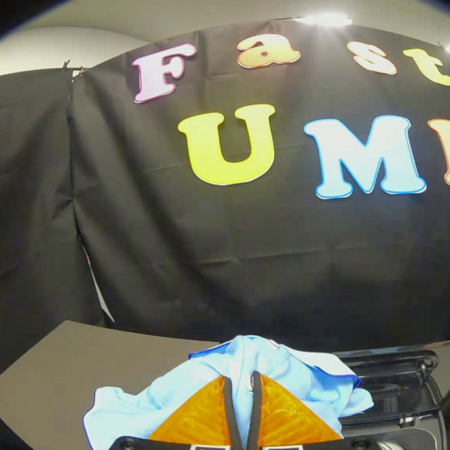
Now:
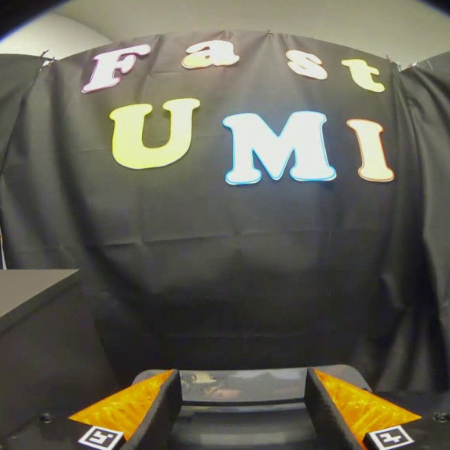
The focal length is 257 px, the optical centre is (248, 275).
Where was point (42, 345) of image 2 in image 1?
hidden
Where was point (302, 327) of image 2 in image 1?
[389, 333]
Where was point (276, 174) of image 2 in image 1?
[368, 187]
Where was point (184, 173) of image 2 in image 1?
[271, 188]
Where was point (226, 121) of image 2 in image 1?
[307, 128]
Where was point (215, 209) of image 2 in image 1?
[308, 225]
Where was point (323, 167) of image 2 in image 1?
[413, 178]
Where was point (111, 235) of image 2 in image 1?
[206, 253]
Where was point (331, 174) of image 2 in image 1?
[422, 186]
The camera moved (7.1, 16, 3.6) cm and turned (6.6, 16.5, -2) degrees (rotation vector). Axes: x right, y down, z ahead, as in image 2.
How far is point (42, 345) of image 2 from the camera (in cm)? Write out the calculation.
Same point in image 1: hidden, so can't triangulate
Depth ~ 19.6 cm
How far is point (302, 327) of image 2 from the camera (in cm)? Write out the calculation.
Same point in image 1: (389, 333)
Lens distortion: too large to triangulate
Depth ~ 92.6 cm
